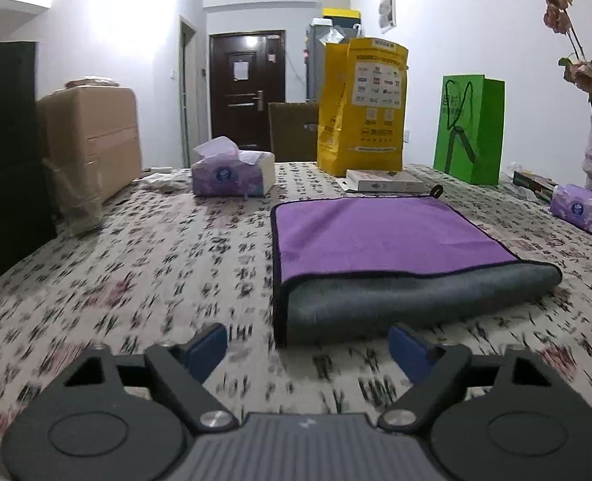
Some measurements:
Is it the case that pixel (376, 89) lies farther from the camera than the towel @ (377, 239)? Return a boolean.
True
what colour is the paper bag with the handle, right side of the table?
It's green.
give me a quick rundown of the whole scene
A patterned table fills most of the view, with a folded purple and grey cloth with dark edging lying on it. Behind the cloth are a yellow bag, a green bag, a flat box and a tissue box. There's a dark door in the background, and black gripper parts with blue tips are at the bottom.
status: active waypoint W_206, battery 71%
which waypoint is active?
The active waypoint is W_206.
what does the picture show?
A gripper's view of a folded cloth on a patterned table, with bags and boxes behind it in an indoor room.
